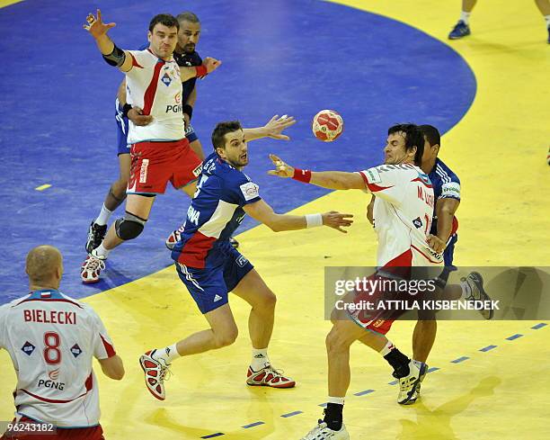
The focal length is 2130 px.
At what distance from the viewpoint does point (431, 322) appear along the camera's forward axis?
18.7 meters

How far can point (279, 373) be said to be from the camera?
63.2ft

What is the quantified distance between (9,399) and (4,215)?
24.9 feet

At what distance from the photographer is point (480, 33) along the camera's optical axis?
1473 inches

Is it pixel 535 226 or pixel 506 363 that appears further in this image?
pixel 535 226

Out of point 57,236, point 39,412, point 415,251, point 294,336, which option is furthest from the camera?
point 57,236

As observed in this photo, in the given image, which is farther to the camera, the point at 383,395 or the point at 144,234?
the point at 144,234

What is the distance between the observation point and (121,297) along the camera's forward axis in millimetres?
22531

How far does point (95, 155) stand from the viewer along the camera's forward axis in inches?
1145

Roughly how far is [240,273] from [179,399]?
1267 millimetres

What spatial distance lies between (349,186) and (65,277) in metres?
6.84

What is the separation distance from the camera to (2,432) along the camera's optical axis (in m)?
16.5

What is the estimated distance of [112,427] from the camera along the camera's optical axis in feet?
57.7

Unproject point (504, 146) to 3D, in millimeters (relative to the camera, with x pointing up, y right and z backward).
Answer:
(1009, 3144, -29141)

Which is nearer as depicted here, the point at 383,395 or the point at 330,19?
the point at 383,395

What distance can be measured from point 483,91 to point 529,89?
0.71 m

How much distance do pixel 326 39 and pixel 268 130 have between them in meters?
17.2

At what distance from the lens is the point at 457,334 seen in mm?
20781

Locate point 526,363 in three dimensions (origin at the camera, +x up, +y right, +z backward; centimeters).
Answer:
(-132, 230, -1948)

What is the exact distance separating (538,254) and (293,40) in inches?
561

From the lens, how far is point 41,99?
32719 mm

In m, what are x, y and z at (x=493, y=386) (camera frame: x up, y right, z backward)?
(-1.47, 1.94, -18.86)

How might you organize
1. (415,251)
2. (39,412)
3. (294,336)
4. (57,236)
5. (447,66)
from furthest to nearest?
(447,66) > (57,236) > (294,336) > (415,251) > (39,412)
